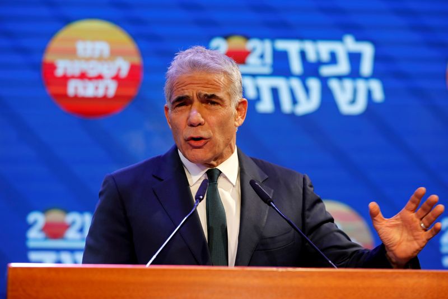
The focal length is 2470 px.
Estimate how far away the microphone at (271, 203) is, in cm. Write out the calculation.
Edge pixels: (250, 180), (333, 267)
Real size parallel to the image plane ~ 22.7 cm
Size in pixels = sqrt((333 - 250)**2 + (267 - 180)**2) = 120 px
Distance = focal length * real size / size in pixels = 2470 * 22.7 / 120 = 467.2 cm
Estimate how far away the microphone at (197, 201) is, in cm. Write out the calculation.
Edge pixels: (207, 178), (147, 266)
Real size parallel to the image plane ~ 20.2 cm
Size in pixels = sqrt((207 - 147)**2 + (266 - 178)**2) = 107 px
Distance = focal length * real size / size in pixels = 2470 * 20.2 / 107 = 466.3 cm
